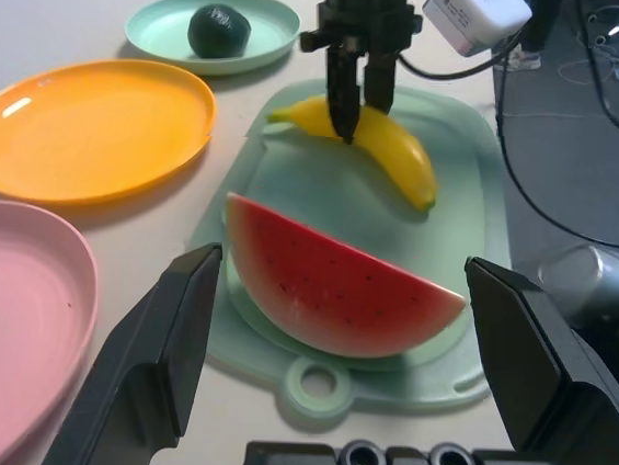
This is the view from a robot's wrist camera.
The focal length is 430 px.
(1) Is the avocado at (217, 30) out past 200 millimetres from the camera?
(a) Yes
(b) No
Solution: a
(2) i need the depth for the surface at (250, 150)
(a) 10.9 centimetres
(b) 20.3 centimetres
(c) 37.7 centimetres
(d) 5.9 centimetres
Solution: c
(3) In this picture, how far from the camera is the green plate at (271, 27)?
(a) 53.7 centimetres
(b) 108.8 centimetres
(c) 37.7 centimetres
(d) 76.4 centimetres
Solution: a
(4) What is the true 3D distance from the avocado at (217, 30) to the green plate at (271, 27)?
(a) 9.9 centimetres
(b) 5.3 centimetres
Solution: a
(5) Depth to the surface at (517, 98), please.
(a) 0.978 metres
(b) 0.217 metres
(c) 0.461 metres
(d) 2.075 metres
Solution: d
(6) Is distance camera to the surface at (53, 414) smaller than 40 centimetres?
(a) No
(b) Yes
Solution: b
